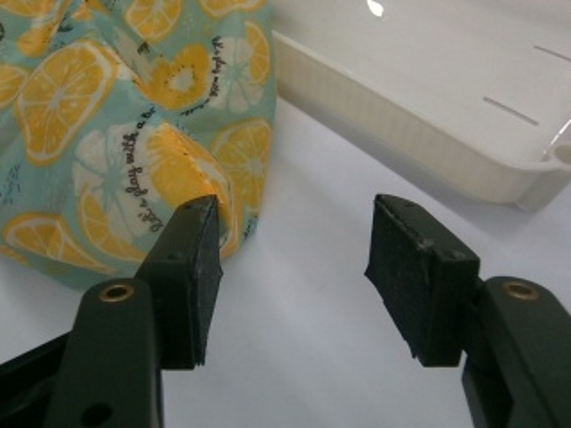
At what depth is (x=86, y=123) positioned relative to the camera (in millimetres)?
142

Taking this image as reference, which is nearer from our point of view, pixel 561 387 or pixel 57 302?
pixel 561 387

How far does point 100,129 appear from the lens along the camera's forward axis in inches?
5.53

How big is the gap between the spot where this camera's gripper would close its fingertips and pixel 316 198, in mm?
114

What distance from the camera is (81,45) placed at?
0.481ft

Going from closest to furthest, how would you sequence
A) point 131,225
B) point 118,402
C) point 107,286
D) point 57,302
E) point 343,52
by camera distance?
point 118,402 < point 107,286 < point 131,225 < point 57,302 < point 343,52

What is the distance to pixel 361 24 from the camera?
29.9 cm

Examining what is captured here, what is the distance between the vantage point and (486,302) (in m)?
0.07

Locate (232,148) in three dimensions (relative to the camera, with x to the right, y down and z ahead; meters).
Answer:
(-0.029, -0.036, 0.211)

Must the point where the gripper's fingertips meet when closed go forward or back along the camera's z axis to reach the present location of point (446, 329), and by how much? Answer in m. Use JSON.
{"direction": "back", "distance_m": 0.035}

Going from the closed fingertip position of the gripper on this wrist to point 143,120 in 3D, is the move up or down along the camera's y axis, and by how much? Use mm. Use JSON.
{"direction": "up", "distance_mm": 40}

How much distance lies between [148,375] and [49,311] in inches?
7.47

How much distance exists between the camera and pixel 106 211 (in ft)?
0.46

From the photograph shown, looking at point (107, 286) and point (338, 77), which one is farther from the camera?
point (338, 77)

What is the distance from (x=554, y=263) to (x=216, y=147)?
0.18 metres

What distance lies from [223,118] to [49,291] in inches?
5.37

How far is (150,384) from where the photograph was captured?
1.99 inches

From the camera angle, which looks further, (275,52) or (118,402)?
(275,52)

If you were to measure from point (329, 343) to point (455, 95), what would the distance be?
0.583 ft

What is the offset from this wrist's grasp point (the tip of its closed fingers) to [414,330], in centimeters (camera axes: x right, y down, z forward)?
(2.2, 1.9, -2.9)

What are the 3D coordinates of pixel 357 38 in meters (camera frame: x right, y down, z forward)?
(0.054, -0.131, 0.291)

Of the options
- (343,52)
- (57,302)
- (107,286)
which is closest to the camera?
(107,286)

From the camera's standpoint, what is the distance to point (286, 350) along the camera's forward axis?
0.596 ft

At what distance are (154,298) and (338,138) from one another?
0.641 ft

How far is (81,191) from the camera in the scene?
0.14 metres

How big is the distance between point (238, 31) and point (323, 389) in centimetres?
18.3

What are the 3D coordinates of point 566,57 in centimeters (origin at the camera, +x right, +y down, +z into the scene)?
(18.6, -10.3, 26.0)
